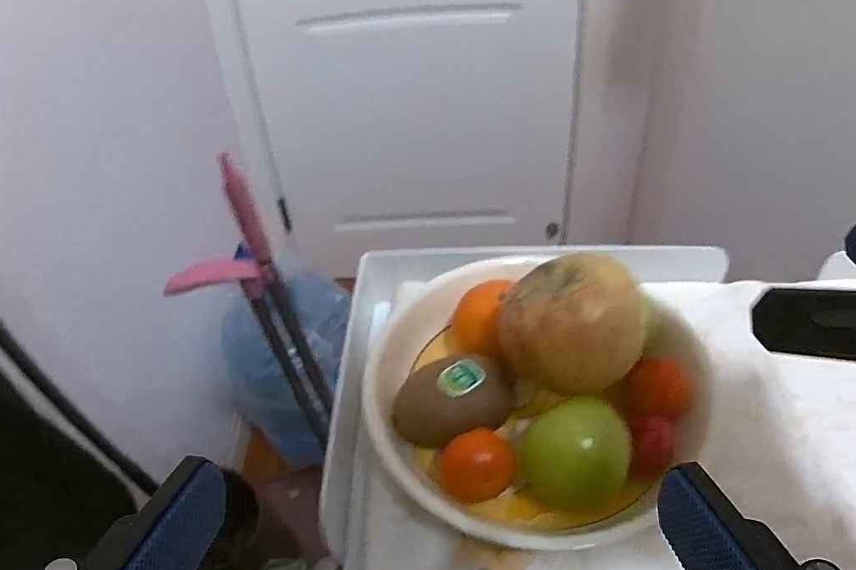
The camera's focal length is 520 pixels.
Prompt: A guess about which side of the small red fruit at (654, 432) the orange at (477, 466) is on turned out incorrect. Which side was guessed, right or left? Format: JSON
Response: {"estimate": "right"}

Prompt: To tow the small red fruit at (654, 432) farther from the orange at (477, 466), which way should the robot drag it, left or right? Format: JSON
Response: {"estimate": "right"}

